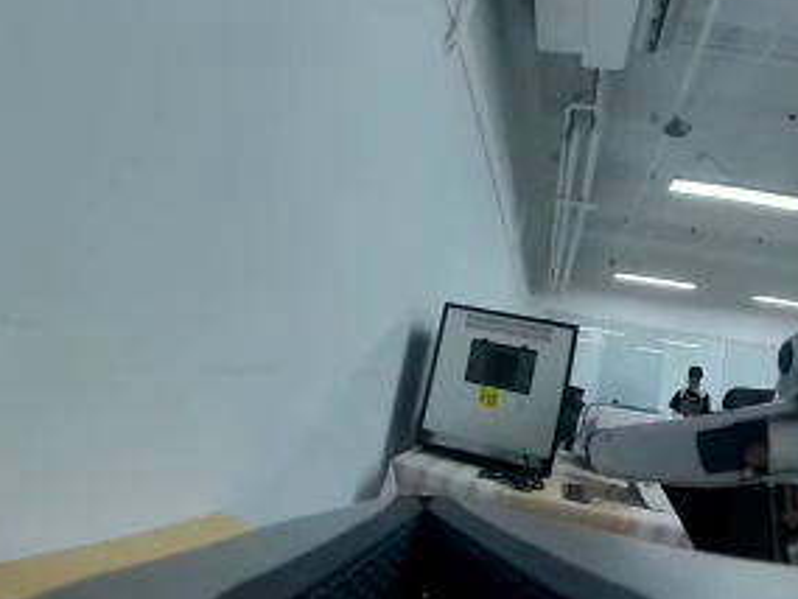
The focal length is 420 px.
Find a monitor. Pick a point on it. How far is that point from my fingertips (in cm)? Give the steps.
Where the fingertips would meet: at (450, 481), depth ≈ 11.0 cm
Monitor: at (499, 373), depth ≈ 122.8 cm
Forward = object depth − fingertip depth = 122.8 − 11.0 = 111.8 cm
Right of the fingertips ≈ 22.6 cm
Down from the fingertips ≈ 20.2 cm
Total distance = √(forward² + right² + down²) = √(111.8² + 22.6² + 20.2²) = 115.8 cm
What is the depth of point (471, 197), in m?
1.846
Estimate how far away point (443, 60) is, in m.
1.258
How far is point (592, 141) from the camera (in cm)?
259.9
